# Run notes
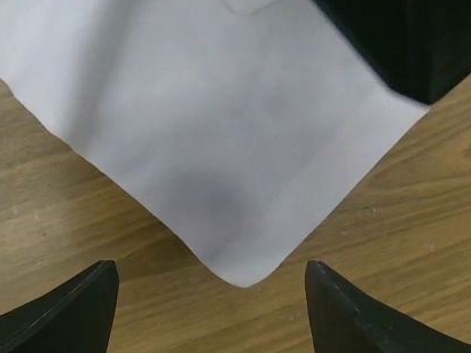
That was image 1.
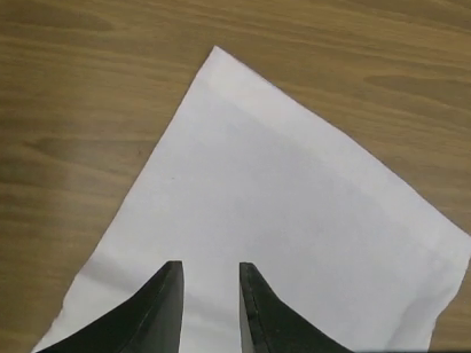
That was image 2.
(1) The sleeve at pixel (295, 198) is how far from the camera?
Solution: 10.4 in
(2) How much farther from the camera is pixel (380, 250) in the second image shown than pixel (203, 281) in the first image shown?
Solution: 3.1 in
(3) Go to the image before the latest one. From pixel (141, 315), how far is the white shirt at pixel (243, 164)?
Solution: 3.1 in
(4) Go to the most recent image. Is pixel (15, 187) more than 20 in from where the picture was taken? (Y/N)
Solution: N
